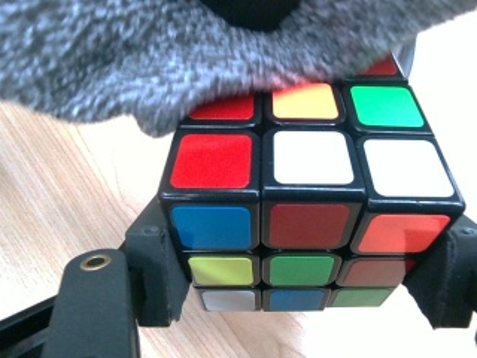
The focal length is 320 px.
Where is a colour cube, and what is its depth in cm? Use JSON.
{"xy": [310, 197], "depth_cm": 6.2}
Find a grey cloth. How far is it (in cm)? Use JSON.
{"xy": [93, 60], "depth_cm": 7.1}
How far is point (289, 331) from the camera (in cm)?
13.9
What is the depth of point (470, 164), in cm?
20.1
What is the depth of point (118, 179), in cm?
16.6
